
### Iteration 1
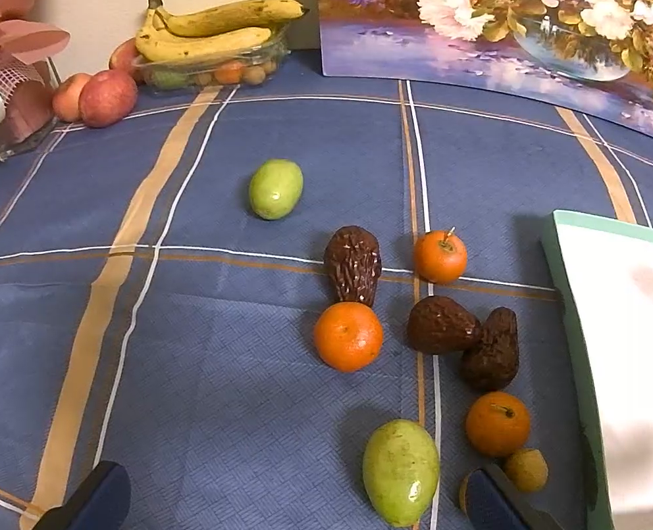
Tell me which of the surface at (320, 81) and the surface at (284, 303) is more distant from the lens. the surface at (320, 81)
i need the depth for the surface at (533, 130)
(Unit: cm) 38.3 centimetres
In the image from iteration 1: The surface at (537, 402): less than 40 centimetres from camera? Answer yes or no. yes

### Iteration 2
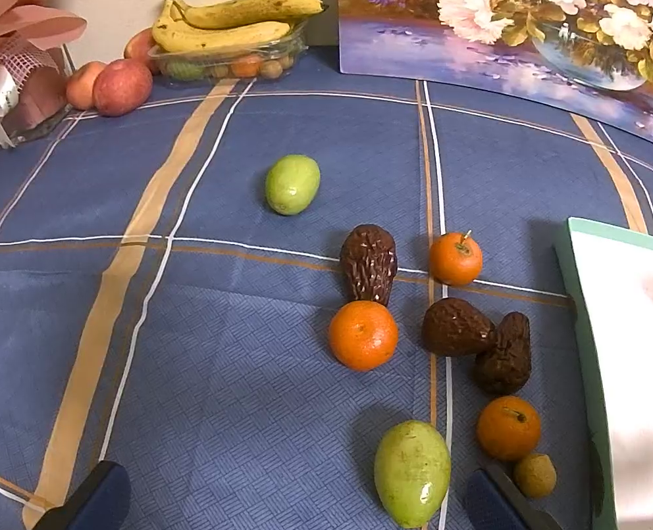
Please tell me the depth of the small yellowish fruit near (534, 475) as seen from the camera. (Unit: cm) 16.9 centimetres
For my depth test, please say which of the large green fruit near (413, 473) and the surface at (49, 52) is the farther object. the surface at (49, 52)
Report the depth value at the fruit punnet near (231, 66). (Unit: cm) 44.6 centimetres
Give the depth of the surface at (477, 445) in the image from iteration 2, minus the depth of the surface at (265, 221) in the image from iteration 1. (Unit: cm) -10.5 centimetres
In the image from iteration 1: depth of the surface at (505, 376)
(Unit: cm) 20.4 centimetres

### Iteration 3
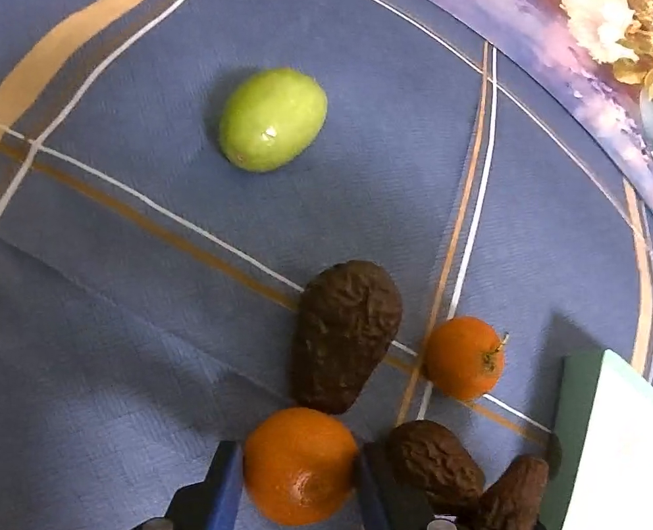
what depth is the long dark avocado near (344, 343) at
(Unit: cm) 13.5 centimetres
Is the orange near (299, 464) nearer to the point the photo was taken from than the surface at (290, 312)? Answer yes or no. yes

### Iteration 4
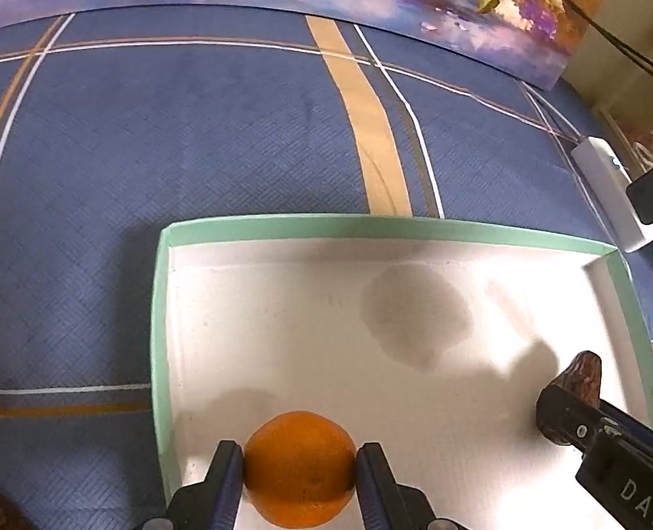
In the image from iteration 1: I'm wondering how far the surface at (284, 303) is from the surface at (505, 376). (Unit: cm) 14.3 centimetres
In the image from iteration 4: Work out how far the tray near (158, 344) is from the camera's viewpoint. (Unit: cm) 11.5 centimetres
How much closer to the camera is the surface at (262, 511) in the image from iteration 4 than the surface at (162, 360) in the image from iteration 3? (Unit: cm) 2.4 centimetres
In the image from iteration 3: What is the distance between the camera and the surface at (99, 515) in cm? 10.3 centimetres
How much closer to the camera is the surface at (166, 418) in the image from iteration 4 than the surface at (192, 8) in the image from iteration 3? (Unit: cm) 8.0 centimetres
